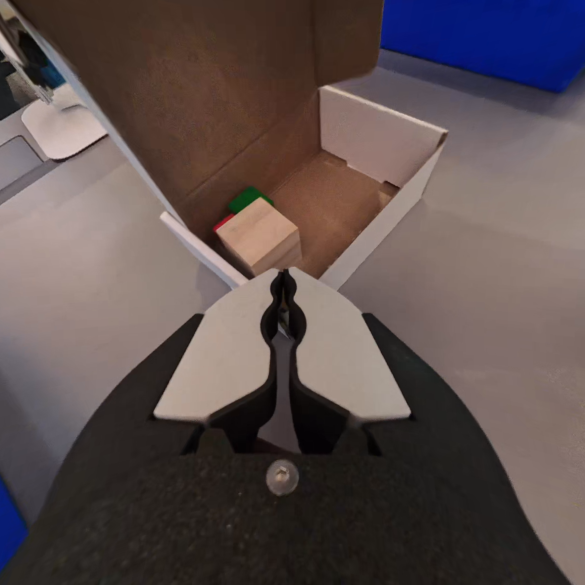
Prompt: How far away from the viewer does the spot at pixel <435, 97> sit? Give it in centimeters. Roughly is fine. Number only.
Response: 26

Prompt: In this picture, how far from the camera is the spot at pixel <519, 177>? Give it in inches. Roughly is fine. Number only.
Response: 8

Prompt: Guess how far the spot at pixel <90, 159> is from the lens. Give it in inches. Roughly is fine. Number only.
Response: 12

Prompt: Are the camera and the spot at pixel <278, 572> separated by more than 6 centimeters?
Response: No

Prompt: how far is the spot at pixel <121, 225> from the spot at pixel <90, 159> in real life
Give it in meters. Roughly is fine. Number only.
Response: 0.12

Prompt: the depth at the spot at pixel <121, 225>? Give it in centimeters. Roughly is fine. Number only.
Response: 24

